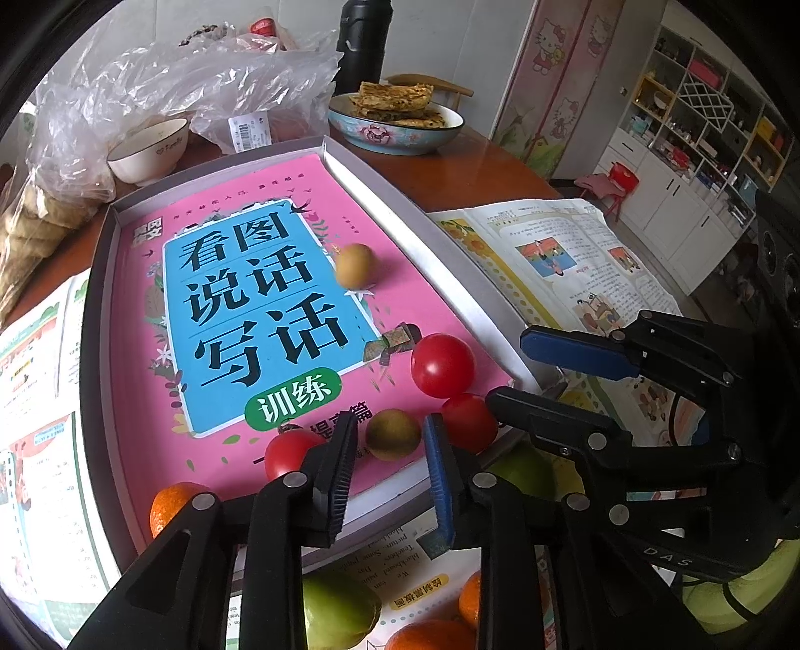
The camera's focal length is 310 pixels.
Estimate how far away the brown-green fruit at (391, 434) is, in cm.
13.1
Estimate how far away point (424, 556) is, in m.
0.122
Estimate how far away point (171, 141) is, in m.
0.222
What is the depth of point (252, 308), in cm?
16.9
